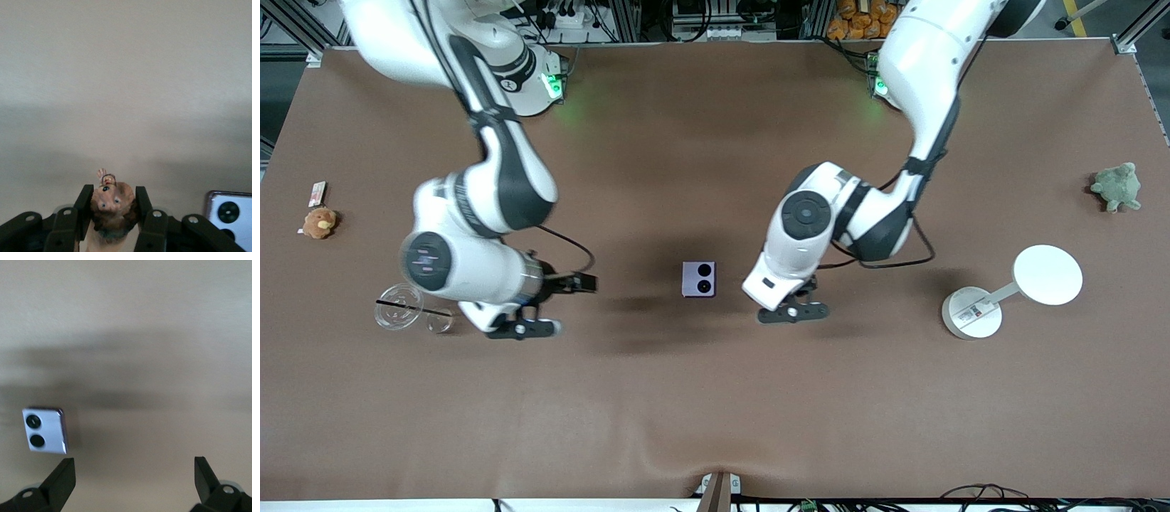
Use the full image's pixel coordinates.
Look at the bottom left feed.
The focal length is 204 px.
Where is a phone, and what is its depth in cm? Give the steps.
Location: (44, 431)
Opposite edges: (25, 432), (65, 429)
Apparent size = sqrt((65 - 25)**2 + (432 - 429)**2) = 40 px
True size ~ 7.7 cm
Distance = focal length * true size / apparent size = 204 * 7.7 / 40 = 39.3 cm
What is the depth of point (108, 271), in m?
0.291
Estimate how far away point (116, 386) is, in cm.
33.9
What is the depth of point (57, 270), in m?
0.302
